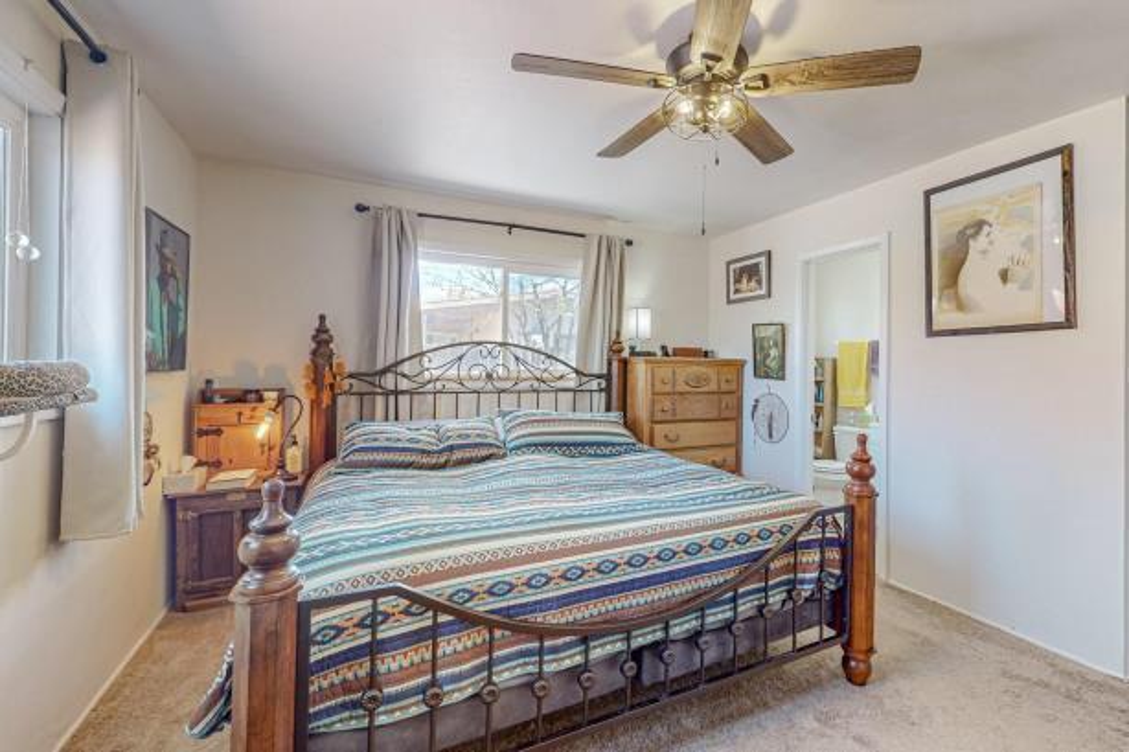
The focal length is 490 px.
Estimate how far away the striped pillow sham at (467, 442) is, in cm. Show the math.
Opposite edges: (438, 442), (503, 442)
Real span ≈ 37.5 cm
Span in the image = 503 - 438 = 65 px
Distance from the camera = focal length * real span / span in the image = 490 * 37.5 / 65 = 282.7 cm
